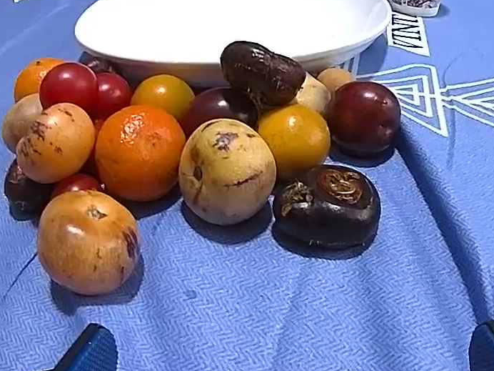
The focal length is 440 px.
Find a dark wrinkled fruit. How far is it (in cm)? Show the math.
Position in the image: (329, 206)
Edges: (276, 195), (379, 216)
Size in the image = √((379 - 276)² + (216 - 195)²) = 105 px
Physical size ≈ 4.4 cm
Depth = focal length × physical size / size in the image = 440 × 4.4 / 105 = 18.4 cm
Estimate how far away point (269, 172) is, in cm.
18.3
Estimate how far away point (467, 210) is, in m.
0.19
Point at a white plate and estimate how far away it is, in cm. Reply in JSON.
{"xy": [170, 23], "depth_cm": 36.2}
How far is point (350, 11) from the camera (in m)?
0.36
